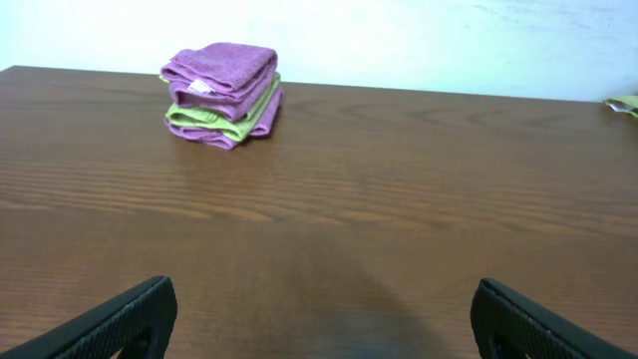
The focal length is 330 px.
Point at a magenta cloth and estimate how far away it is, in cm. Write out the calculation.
Location: (235, 66)
Endpoints: (162, 68), (266, 87)
Span in pixels = √((266 - 162)² + (87 - 68)²) = 106 px
Physical span ≈ 12.6 cm
Distance = focal length × physical span / span in pixels = 330 × 12.6 / 106 = 39.2 cm
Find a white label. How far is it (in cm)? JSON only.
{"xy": [197, 86], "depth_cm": 35.7}
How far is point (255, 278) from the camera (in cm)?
27.2
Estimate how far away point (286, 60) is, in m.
0.58
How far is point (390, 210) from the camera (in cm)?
34.6
